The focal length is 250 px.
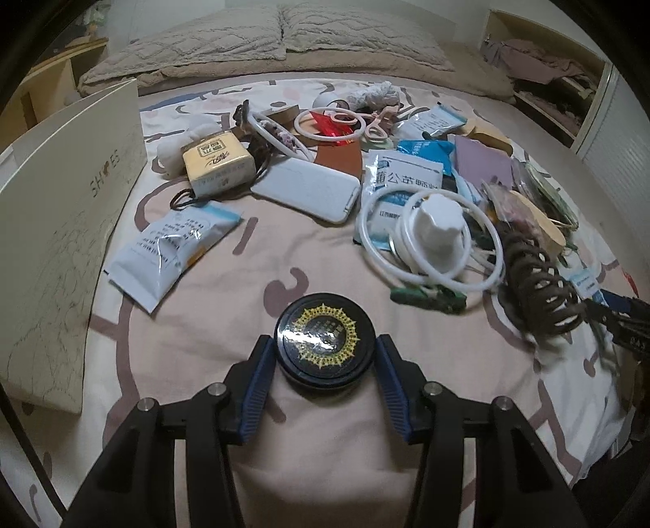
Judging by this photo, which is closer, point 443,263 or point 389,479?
point 389,479

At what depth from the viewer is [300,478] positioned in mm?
86

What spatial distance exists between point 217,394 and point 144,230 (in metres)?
0.131

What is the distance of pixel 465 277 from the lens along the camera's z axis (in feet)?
0.462

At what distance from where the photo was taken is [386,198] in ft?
0.508

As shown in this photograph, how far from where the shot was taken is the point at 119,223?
144 millimetres

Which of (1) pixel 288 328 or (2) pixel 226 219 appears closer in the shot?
(1) pixel 288 328

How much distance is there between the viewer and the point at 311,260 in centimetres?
14.9

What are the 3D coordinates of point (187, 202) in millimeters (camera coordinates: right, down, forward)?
(-100, -53, 156)

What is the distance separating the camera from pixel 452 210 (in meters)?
0.119

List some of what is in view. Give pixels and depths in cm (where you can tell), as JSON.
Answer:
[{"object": "round black tin", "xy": [325, 339], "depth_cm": 10.3}, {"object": "white knob", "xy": [438, 228], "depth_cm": 11.6}, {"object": "cream box", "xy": [60, 228]}, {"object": "white case", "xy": [309, 189], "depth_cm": 16.5}, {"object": "pink bedspread", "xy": [325, 467], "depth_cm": 9.1}]

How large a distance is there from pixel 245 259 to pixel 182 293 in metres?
0.044

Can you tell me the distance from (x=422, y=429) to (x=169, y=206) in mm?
205

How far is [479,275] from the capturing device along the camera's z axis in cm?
14.3

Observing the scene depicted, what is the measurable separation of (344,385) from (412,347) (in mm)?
45

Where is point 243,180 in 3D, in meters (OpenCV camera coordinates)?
(-0.059, -0.069, 0.167)

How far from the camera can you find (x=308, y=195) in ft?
0.539

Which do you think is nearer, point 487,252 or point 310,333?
point 310,333
